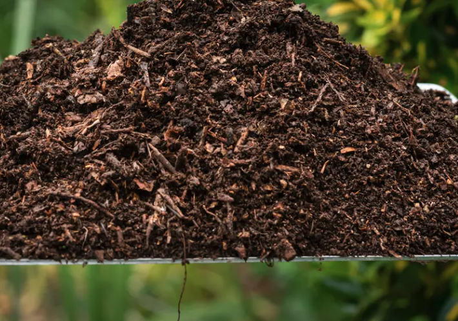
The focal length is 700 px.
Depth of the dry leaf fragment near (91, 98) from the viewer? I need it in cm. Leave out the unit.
43.7
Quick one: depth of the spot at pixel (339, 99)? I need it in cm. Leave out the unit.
44.7
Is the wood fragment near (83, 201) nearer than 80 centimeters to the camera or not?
Yes
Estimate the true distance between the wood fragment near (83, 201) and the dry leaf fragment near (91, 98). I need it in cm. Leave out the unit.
7.1
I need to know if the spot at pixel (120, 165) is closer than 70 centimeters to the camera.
Yes
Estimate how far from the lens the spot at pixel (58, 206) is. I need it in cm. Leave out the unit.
40.2
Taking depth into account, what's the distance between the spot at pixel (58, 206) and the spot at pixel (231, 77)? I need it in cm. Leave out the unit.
13.2
